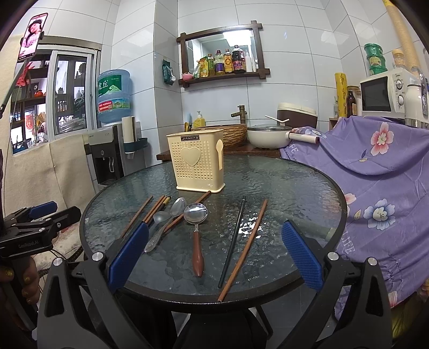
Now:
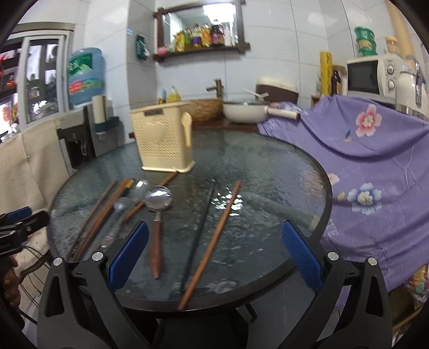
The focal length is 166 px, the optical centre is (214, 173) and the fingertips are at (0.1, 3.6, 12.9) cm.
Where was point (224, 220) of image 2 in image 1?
[255, 232]
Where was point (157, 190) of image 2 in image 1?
[195, 206]
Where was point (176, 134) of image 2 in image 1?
[210, 158]
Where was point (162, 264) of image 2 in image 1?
[202, 266]
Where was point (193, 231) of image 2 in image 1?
[228, 240]
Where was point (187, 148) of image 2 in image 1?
[219, 171]
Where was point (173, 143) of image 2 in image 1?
[207, 166]
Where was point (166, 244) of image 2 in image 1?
[205, 251]
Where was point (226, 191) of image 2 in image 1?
[255, 209]
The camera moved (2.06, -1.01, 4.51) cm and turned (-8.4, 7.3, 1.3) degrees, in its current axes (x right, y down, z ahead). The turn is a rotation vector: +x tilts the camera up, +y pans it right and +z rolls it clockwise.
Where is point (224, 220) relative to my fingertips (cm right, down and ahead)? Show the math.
In image 1: (255, 232)
Lens distortion: too large to triangulate
Depth: about 22.7 cm
Right of the camera: about 1.5 cm
Down from the camera: about 6.7 cm
Offset = (right, down, depth) - fingertips = (1.5, 6.7, 22.7) - (0.1, 3.6, 12.9) = (1.4, 3.1, 9.8) cm
If I closed now, would that point be between the fingertips? no
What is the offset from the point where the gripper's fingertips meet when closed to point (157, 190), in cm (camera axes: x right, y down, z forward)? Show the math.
In image 1: (195, 206)
Lens distortion: too large to triangulate
Depth: about 26.9 cm
Right of the camera: about -9.7 cm
Down from the camera: about 2.9 cm
Offset = (right, down, depth) - fingertips = (-9.7, 2.9, 26.9) - (0.1, 3.6, 12.9) = (-9.8, -0.7, 14.0) cm
If I closed now, would that point be between the fingertips? no
